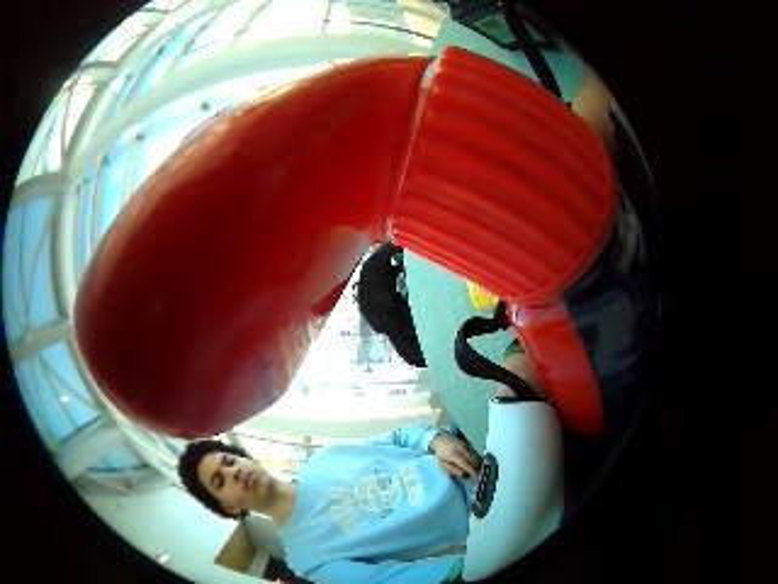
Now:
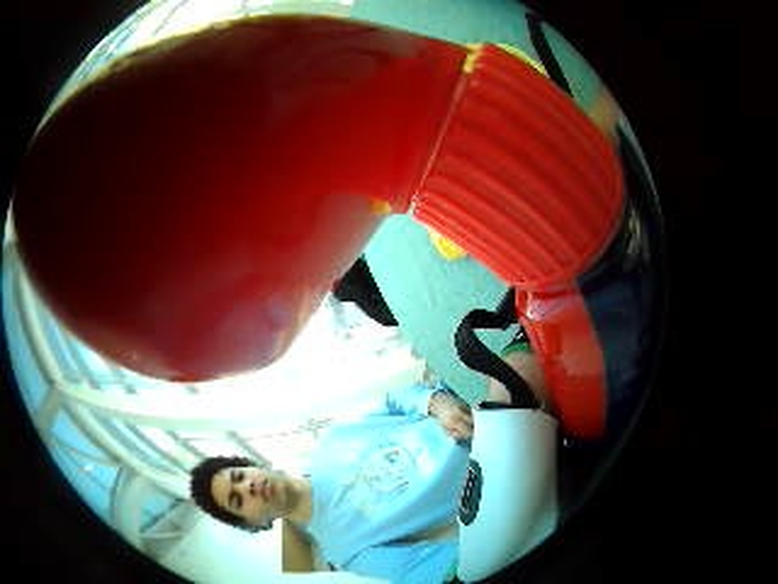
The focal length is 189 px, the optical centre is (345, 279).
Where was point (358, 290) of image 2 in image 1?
[393, 326]
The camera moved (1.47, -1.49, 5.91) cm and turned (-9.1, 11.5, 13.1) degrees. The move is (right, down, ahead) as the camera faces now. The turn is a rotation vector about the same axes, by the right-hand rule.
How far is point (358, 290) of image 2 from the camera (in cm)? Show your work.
In image 1: (393, 326)
Lens distortion: small
Without the rotation = (393, 326) rotated by (9.1, -11.5, -13.1) degrees = (359, 287)
Disparity in y = 287 − 290 = -3 px, too small to triangulate
Estimated depth ≈ 94.9 cm
